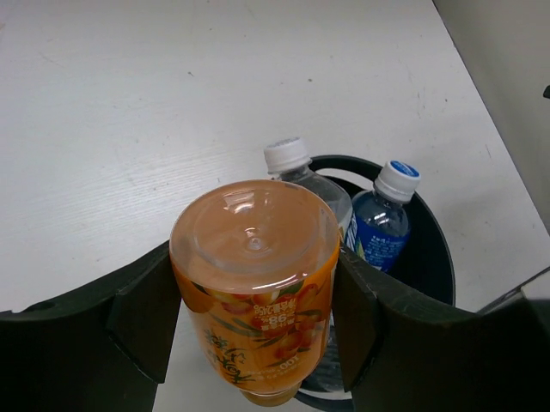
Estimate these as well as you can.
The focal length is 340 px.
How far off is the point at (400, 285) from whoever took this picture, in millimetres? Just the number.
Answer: 89
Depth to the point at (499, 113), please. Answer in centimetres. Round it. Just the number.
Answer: 76
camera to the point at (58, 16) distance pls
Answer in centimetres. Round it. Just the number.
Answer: 48
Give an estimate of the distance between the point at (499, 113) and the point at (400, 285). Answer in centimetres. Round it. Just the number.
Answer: 86
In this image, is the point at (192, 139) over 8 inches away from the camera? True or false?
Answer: true
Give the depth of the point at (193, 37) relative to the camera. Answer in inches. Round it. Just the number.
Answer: 21
